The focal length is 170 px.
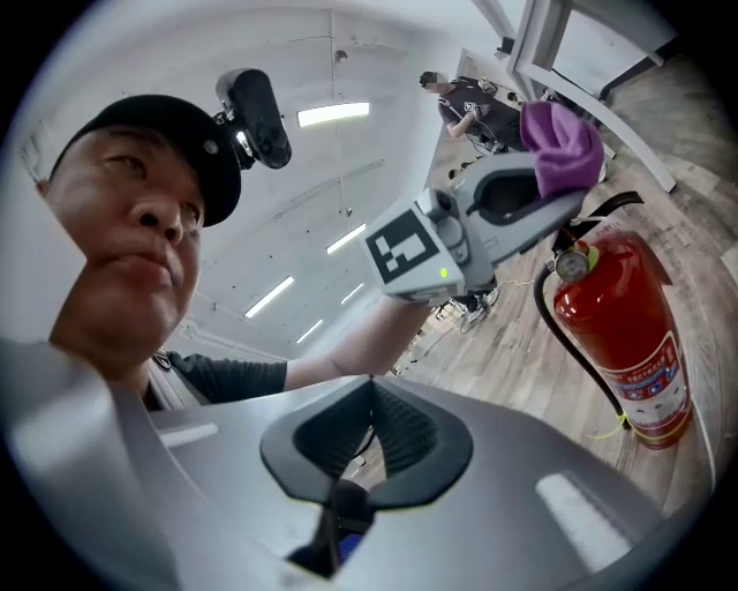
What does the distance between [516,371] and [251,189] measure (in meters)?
3.36

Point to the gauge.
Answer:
(571, 264)

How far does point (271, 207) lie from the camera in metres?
2.49

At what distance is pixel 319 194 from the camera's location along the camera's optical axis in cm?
303.5

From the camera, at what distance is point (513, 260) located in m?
1.72

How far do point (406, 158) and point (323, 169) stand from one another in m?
1.77

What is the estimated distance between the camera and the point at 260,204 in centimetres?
230.4

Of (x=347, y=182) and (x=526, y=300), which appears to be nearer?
(x=526, y=300)

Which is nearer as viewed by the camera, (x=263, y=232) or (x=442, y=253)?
(x=442, y=253)

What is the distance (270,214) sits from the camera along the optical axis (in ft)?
8.38

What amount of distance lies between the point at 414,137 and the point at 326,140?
1.66 m

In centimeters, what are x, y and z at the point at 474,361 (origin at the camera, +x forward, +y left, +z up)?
(103.0, -66.0, -45.6)

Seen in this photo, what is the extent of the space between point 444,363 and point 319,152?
350.2cm

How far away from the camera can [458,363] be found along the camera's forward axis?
1.25 meters

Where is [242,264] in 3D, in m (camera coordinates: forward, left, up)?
(2.723, 2.401, 0.513)

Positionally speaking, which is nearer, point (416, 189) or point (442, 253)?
point (442, 253)

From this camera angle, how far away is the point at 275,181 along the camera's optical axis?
222.8 cm

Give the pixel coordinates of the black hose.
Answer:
[562,336]

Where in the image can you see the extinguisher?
[623, 323]

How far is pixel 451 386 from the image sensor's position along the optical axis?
3.476 ft
